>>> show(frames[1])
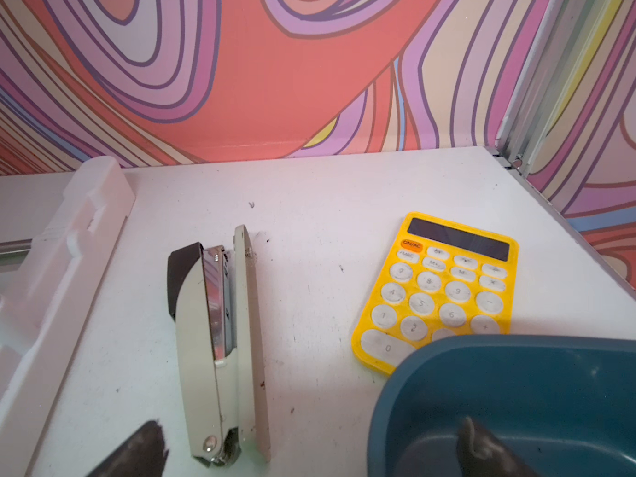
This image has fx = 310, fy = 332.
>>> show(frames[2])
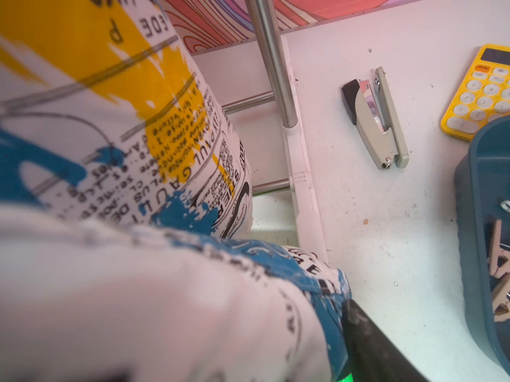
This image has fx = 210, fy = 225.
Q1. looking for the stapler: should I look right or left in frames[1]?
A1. left

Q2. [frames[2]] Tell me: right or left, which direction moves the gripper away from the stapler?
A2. left

